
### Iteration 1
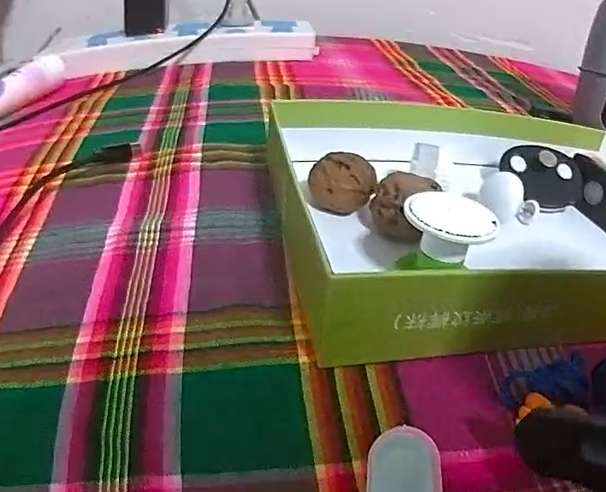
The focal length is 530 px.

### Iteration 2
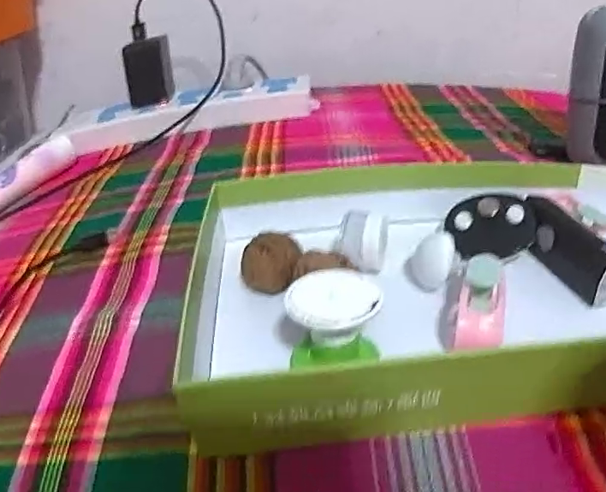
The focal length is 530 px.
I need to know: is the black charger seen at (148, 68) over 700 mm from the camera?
No
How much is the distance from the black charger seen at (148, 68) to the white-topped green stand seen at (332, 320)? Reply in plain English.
The distance from the black charger seen at (148, 68) to the white-topped green stand seen at (332, 320) is 393 mm.
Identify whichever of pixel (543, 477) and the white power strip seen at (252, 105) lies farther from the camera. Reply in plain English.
Of pixel (543, 477) and the white power strip seen at (252, 105), the one farther from the camera is the white power strip seen at (252, 105).
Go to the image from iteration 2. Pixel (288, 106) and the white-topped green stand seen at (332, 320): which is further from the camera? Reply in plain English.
Of pixel (288, 106) and the white-topped green stand seen at (332, 320), the camera is farther from pixel (288, 106).
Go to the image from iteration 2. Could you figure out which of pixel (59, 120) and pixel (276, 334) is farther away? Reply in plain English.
Given pixel (59, 120) and pixel (276, 334), the farther one from the lens is pixel (59, 120).
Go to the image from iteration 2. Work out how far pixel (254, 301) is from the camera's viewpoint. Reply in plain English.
The camera is separated from pixel (254, 301) by 236 mm.
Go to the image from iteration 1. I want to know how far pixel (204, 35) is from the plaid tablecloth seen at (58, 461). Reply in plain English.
The straight-line distance between pixel (204, 35) and the plaid tablecloth seen at (58, 461) is 388 mm.
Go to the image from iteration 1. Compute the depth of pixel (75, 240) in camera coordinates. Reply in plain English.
Pixel (75, 240) is at a depth of 217 mm.
